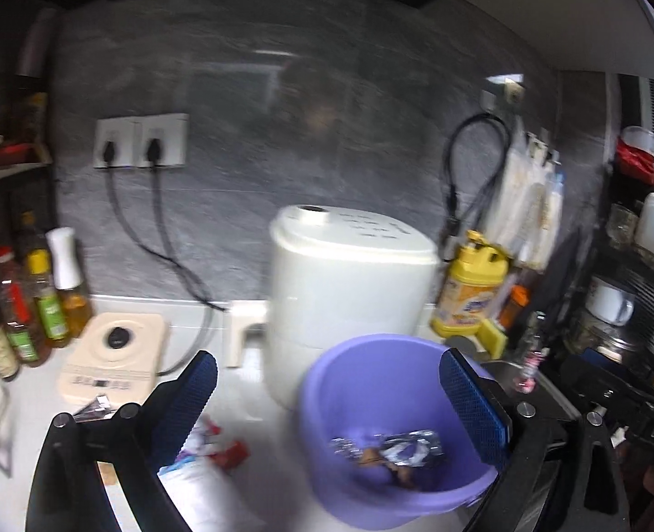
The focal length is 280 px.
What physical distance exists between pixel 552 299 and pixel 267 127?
725mm

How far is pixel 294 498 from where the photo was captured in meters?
0.239

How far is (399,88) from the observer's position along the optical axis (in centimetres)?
41.9

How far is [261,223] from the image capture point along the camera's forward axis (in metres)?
0.468

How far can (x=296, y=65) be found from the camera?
370 mm

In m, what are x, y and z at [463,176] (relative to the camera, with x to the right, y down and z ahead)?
(0.282, -0.187, 0.512)

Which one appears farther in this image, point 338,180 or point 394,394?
point 338,180

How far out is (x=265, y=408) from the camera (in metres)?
0.362

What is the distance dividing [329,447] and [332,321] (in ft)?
0.487

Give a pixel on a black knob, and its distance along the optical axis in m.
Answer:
(119, 337), 0.370 m

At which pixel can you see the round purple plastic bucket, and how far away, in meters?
(373, 373), 0.295 meters

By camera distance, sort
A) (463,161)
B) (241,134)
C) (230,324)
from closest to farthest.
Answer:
(230,324)
(241,134)
(463,161)

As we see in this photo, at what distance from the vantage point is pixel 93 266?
0.410 metres

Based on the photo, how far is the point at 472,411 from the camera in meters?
0.075

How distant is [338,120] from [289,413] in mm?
463

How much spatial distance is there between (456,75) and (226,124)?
1.465 feet

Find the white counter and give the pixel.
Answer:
[272, 455]

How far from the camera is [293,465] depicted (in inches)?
11.12

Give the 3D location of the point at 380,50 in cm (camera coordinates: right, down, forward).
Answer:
(9.3, -38.0, 38.1)

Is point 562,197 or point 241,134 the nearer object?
point 241,134
